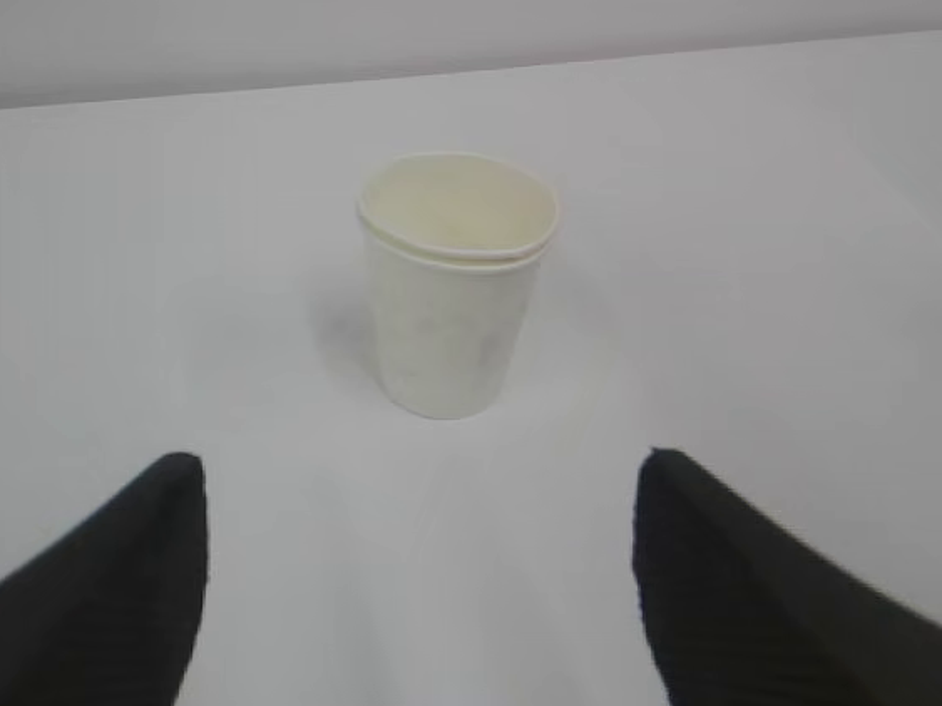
[request] Does the paper cup at pixel column 457, row 223 lie closer than 10 centimetres to the tips of the claw?
A. No
B. Yes
[reply] A. No
